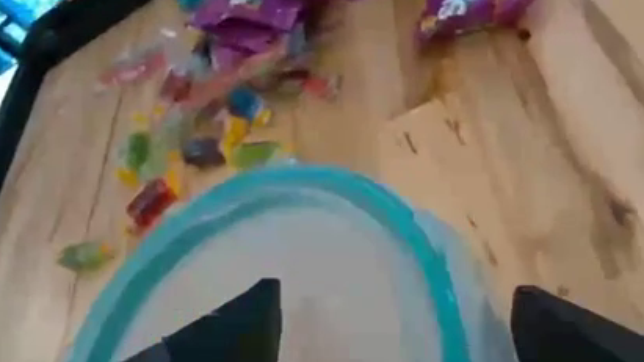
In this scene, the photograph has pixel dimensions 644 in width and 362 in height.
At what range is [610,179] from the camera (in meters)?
0.166

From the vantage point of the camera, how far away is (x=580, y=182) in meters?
0.171

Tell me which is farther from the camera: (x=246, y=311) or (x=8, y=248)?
(x=8, y=248)

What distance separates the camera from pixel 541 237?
0.167 m

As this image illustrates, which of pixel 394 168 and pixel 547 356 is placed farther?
pixel 394 168

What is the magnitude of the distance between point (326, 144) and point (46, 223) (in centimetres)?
23.3

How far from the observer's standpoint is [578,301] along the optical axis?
14.9 centimetres

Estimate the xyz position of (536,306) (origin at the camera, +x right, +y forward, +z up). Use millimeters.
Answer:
(39, 88, -23)

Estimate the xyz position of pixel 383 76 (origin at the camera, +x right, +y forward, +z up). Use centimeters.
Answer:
(3.1, 25.5, 5.2)

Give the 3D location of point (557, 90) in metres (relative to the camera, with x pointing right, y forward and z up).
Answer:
(0.092, 0.196, 0.036)

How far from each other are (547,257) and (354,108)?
12.4cm

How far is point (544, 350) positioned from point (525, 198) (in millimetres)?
103

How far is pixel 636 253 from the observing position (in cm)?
15.0

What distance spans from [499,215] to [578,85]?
6.1 cm

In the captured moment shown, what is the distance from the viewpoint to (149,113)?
0.369 m

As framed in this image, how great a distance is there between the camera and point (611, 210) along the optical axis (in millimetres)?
161

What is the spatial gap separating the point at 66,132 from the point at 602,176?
40.8 centimetres

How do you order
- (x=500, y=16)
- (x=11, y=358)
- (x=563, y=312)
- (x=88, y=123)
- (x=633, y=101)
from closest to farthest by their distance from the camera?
(x=563, y=312) < (x=633, y=101) < (x=500, y=16) < (x=11, y=358) < (x=88, y=123)

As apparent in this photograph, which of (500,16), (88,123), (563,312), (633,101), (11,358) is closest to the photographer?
(563,312)

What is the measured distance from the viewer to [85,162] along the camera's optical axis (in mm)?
385

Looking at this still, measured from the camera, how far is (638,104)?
175 millimetres

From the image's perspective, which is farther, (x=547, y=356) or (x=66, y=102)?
(x=66, y=102)
